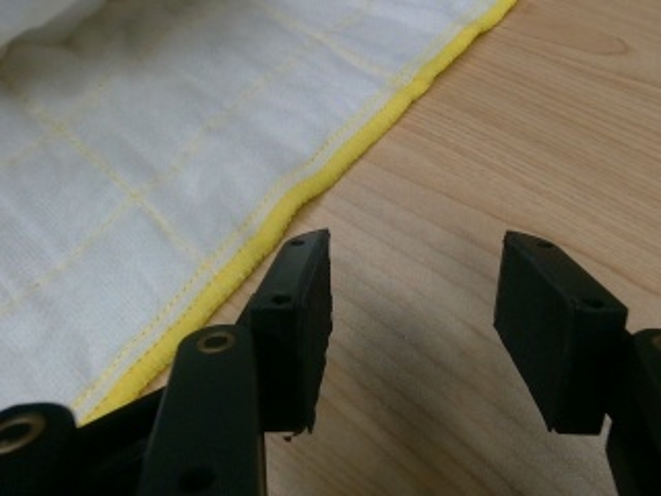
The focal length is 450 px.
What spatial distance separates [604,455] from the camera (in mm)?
102

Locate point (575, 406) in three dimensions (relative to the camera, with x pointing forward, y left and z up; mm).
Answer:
(69, -40, -26)

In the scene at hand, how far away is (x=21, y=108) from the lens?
17.2 cm

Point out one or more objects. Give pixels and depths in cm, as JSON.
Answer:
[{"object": "yellow hem", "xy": [296, 203], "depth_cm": 14.0}]

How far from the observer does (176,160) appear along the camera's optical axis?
0.501ft

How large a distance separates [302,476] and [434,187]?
0.091 m

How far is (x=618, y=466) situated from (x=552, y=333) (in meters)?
0.021

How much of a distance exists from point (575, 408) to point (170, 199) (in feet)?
0.409

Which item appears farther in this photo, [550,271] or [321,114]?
[321,114]

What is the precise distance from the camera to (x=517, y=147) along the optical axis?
14.7 cm

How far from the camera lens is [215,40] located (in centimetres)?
18.0

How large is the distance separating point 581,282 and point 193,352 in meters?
0.063

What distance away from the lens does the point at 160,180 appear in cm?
15.0

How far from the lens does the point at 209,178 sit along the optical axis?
0.147 meters

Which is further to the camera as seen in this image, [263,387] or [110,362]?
[110,362]

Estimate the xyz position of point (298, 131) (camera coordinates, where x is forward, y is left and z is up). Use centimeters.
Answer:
(15.4, 1.0, 4.0)

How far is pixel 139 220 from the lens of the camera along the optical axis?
14.4cm

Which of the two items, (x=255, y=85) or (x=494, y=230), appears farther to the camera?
(x=255, y=85)
